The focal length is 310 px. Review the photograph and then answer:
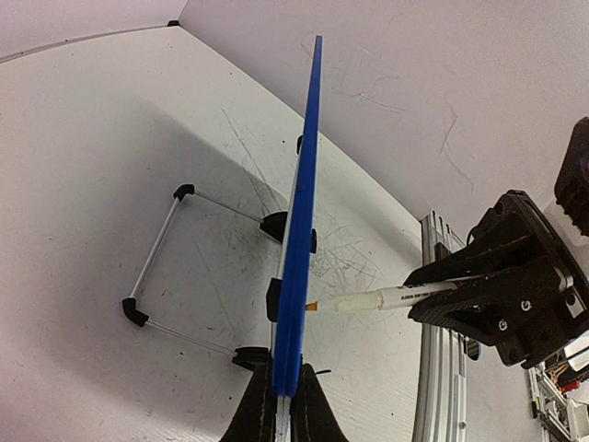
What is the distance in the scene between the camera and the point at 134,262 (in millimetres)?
247

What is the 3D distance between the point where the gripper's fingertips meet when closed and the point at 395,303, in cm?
6.0

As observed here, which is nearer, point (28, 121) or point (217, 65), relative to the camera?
point (28, 121)

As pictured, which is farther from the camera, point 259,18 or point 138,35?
point 259,18

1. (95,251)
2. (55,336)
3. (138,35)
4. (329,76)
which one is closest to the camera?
(55,336)

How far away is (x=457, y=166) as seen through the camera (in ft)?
1.958

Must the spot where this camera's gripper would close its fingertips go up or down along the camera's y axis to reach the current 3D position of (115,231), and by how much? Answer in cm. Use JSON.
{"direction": "up", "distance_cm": 3.7}

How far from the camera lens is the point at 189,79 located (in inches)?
18.54

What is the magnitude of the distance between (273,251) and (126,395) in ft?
0.718

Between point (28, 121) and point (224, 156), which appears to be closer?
point (28, 121)

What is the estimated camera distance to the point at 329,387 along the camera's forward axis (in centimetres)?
28.1

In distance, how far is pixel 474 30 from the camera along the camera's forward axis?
17.60 inches

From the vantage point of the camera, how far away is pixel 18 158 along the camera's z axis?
0.729 ft

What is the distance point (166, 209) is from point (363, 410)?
0.294 meters

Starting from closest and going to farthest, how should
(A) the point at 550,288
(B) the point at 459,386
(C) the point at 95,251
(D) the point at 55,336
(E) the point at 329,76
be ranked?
(A) the point at 550,288 → (D) the point at 55,336 → (C) the point at 95,251 → (B) the point at 459,386 → (E) the point at 329,76

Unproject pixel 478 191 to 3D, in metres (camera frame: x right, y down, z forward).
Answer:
(0.426, -0.054, 0.608)

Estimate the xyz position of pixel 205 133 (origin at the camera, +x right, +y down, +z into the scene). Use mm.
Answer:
(-111, -113, 410)

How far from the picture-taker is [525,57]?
1.405 ft

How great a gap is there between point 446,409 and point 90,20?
81.9 cm

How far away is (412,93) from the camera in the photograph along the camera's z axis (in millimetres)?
555

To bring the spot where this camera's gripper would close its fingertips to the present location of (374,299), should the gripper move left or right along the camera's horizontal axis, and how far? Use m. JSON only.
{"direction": "right", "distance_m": 0.037}

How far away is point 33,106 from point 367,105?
1.877 feet

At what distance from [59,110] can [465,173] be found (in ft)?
2.369

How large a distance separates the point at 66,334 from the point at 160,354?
75 millimetres

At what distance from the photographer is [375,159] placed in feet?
2.119

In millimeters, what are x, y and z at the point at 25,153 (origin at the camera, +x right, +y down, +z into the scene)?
(-257, -61, 229)

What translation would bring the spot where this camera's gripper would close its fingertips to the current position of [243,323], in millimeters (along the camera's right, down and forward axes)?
(-40, 48, 181)
